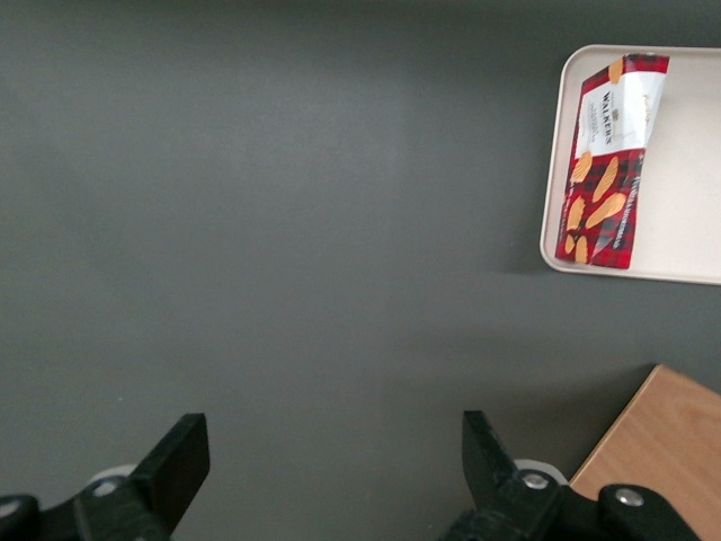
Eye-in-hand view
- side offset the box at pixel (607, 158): 27.4 centimetres to the right
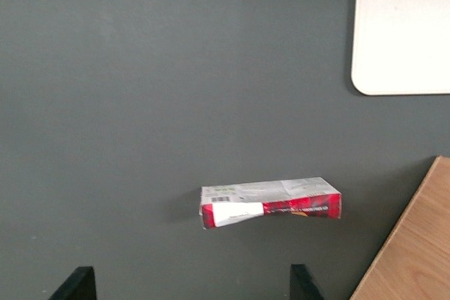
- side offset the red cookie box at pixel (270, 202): 9.7 centimetres to the right
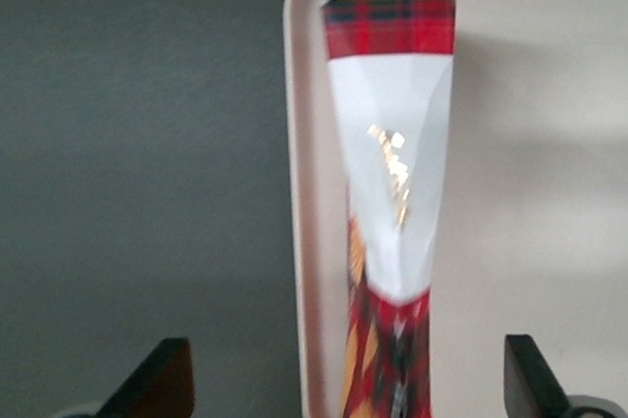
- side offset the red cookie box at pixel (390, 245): 1.4 centimetres to the right
